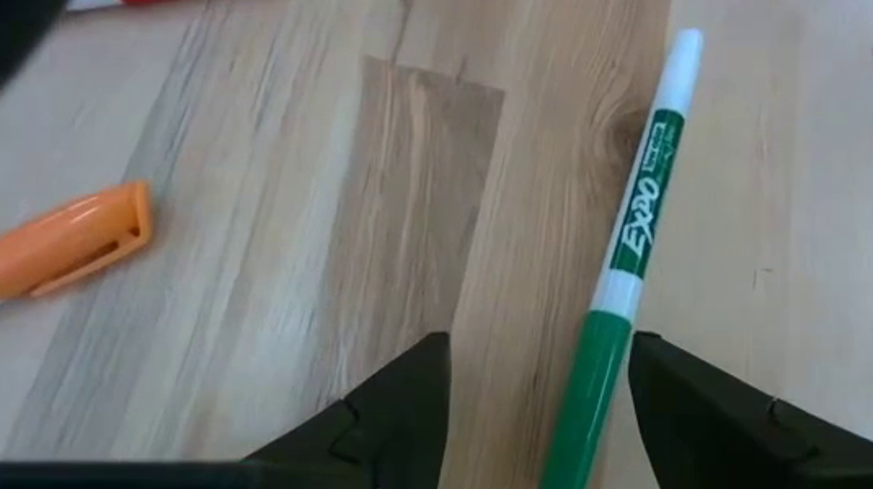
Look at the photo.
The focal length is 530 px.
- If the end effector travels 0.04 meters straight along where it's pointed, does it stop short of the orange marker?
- No.
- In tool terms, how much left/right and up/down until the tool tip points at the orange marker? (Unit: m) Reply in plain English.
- Shift it 0.102 meters left and 0.022 meters up.
